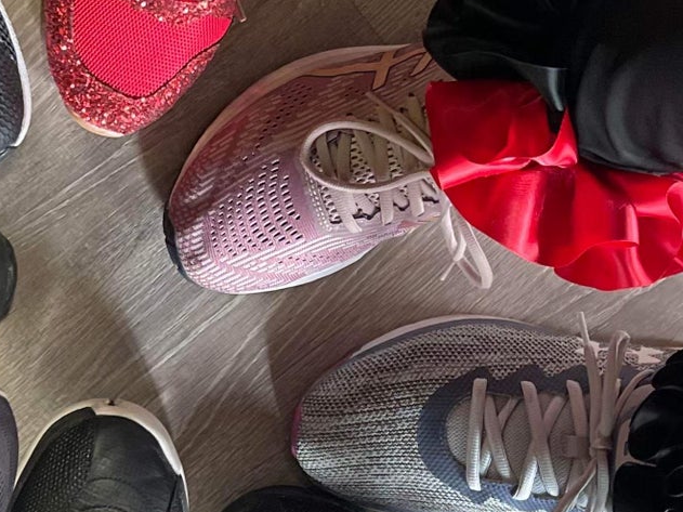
The breadth of the gray athletic shoe at (477, 421) is about 93 mm.
The distance between the camera and the gray athletic shoe at (477, 421) comes out to 657 mm.
